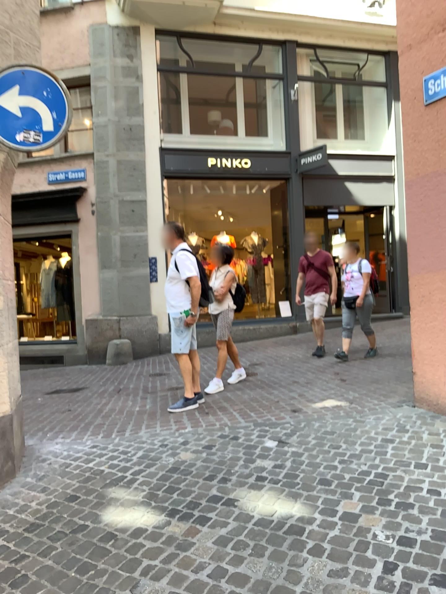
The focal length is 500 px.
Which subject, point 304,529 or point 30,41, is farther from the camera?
point 30,41

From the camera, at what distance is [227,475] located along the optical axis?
10.0 ft

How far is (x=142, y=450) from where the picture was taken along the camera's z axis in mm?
3623

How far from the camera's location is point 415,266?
3926mm

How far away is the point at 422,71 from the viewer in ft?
12.4

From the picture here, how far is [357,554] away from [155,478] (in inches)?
54.1

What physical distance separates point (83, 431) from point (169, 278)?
1.58 metres

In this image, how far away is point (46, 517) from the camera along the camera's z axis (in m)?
2.77

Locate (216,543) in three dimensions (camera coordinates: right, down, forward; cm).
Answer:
(-4, 119, 240)

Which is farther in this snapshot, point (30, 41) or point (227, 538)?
point (30, 41)

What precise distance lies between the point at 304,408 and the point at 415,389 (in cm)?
91

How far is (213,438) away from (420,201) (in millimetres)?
2417

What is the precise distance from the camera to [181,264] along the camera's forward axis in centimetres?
472

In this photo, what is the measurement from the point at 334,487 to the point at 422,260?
1963mm

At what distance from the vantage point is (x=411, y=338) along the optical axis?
4.06 meters

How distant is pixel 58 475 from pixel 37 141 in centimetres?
220

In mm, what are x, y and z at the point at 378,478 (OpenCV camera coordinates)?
(883, 1043, 2846)

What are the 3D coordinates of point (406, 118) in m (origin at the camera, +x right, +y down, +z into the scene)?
(1.42, -1.38, 3.88)

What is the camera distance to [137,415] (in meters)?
4.47

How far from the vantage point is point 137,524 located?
8.62ft
